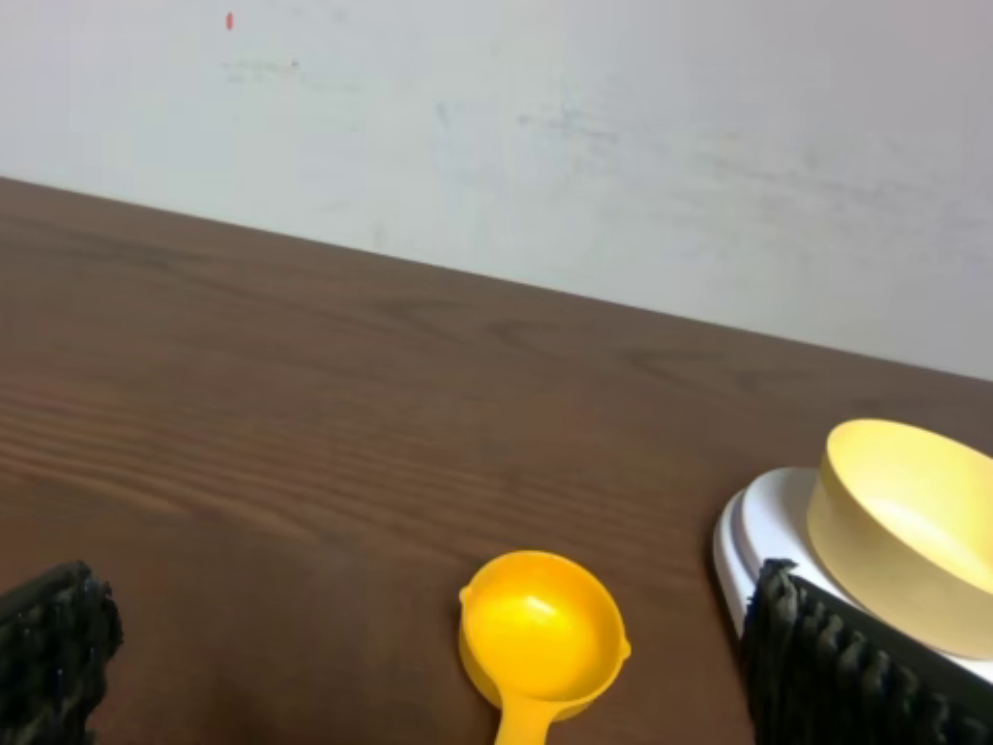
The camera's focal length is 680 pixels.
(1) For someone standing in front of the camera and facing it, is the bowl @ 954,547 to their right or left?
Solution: Left.
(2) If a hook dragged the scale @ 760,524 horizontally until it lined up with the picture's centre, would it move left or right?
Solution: Left.
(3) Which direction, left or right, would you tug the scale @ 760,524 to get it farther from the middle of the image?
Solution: Right.
